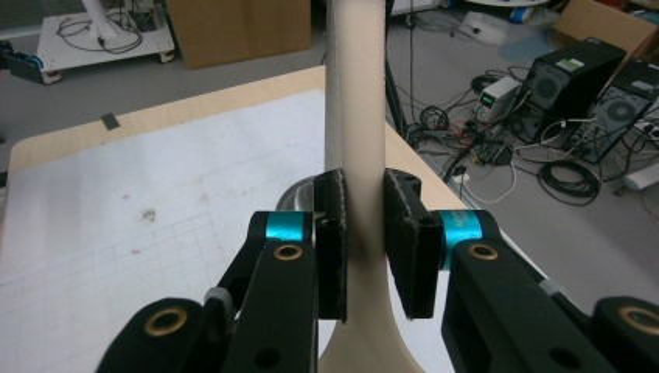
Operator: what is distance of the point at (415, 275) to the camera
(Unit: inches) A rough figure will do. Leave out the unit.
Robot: 3
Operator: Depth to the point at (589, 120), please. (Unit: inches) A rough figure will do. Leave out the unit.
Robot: 53
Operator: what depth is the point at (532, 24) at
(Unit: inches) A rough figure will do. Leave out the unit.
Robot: 96
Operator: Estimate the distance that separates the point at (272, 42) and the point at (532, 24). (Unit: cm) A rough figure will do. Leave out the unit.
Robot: 190
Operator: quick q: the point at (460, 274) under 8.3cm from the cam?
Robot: Yes
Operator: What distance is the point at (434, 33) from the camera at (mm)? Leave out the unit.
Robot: 2283
